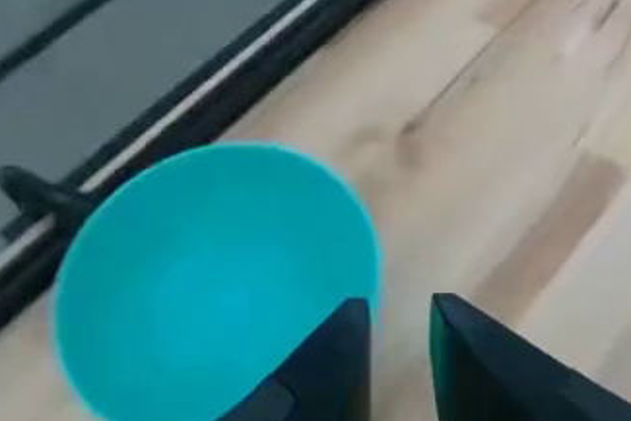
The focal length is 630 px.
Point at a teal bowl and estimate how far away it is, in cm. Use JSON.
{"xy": [226, 247], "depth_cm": 33.7}
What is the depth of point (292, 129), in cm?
42.3
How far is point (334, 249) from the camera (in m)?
0.315
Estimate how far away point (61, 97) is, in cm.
170.8
